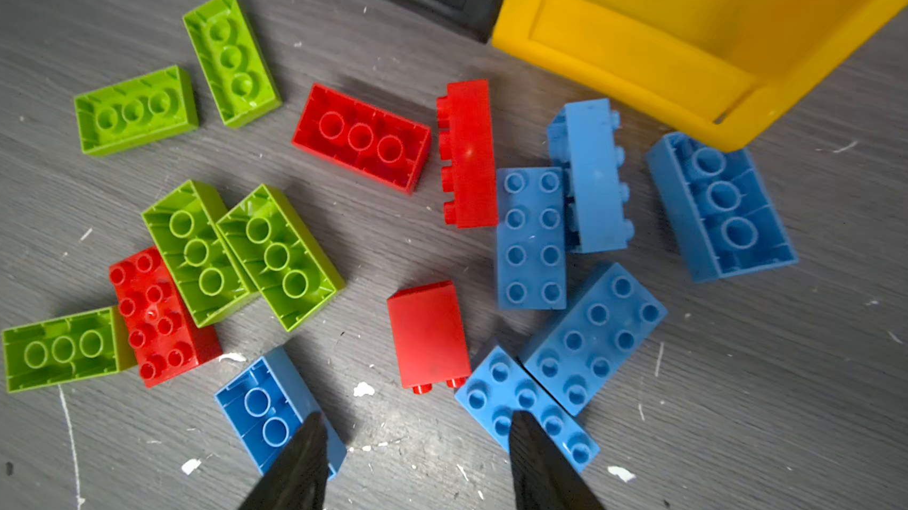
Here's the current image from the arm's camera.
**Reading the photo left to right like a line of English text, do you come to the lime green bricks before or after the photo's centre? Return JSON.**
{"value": "before"}

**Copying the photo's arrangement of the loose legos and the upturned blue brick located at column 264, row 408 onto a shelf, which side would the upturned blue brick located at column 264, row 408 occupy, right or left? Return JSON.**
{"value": "left"}

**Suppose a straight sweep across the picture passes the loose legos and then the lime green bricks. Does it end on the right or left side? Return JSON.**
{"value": "left"}

